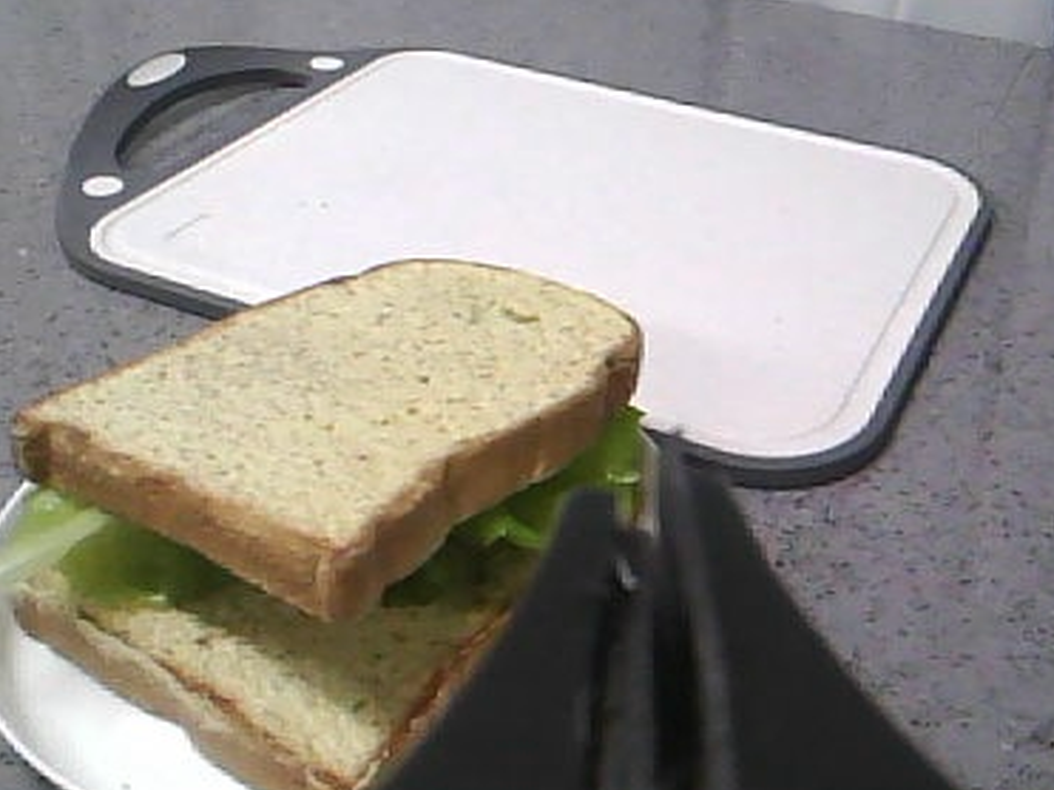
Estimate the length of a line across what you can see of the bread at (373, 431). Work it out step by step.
True size ~ 13.6 cm
Opposite edges: (153, 528), (629, 319)
Size in the image = sqrt((629 - 153)**2 + (528 - 319)**2) = 520 px
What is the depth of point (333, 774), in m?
0.304
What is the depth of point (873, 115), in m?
0.678
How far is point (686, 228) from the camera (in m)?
0.555
